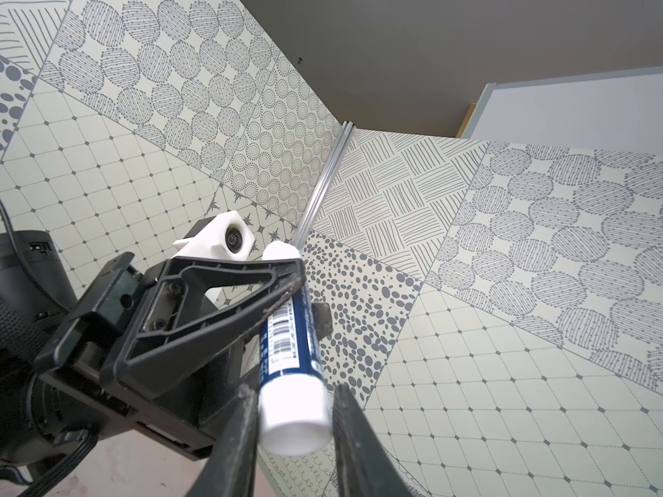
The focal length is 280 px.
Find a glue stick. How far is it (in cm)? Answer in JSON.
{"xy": [294, 401], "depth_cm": 9.0}
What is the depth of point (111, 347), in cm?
11.6
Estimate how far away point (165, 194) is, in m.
0.611
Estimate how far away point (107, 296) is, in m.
0.122
